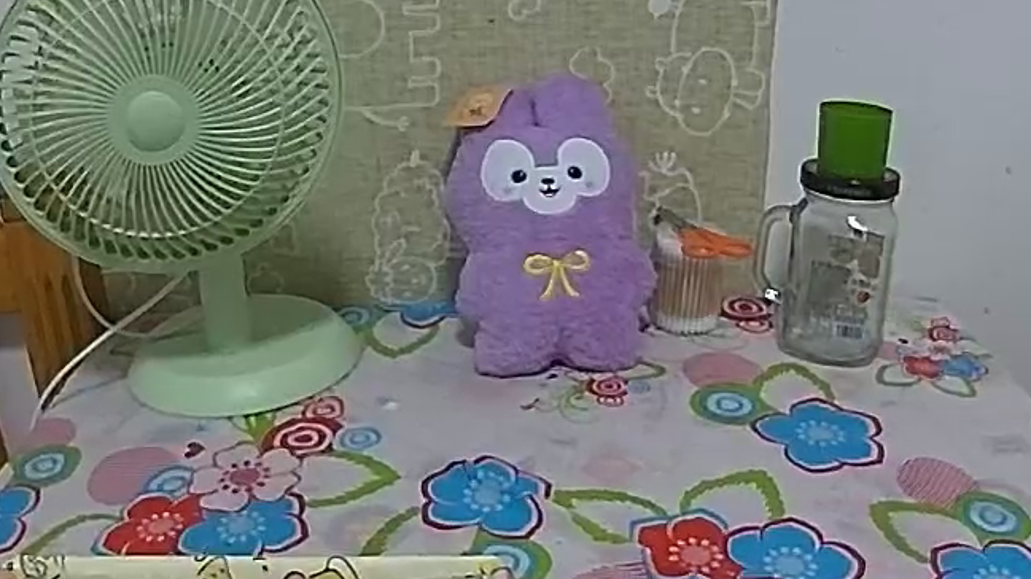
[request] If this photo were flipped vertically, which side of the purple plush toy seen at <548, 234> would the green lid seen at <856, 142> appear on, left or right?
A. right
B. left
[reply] A
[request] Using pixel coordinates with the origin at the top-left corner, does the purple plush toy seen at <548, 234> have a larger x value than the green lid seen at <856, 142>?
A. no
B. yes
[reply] A
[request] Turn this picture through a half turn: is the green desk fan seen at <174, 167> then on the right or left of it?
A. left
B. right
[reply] B
